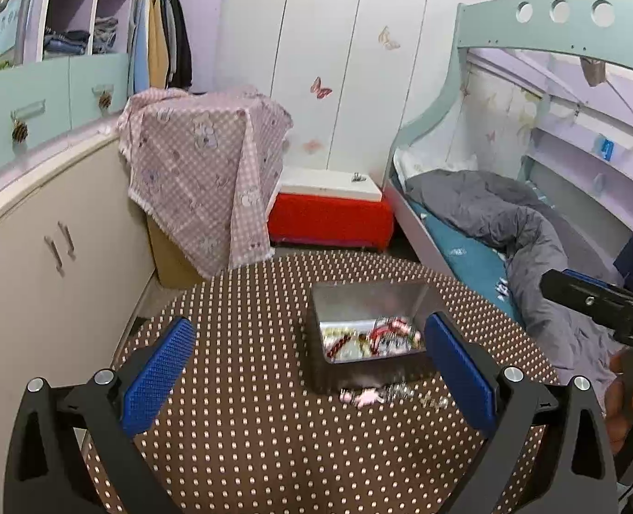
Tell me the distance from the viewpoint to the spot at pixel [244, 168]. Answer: 87.2 cm
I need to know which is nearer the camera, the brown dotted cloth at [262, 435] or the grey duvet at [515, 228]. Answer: the brown dotted cloth
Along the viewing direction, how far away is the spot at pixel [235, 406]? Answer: 23.2 cm
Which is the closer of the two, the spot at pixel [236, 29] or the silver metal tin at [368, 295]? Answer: the silver metal tin at [368, 295]
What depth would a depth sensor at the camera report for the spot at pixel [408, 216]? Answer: 138.4 cm
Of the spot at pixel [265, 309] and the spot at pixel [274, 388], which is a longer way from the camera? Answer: the spot at pixel [265, 309]
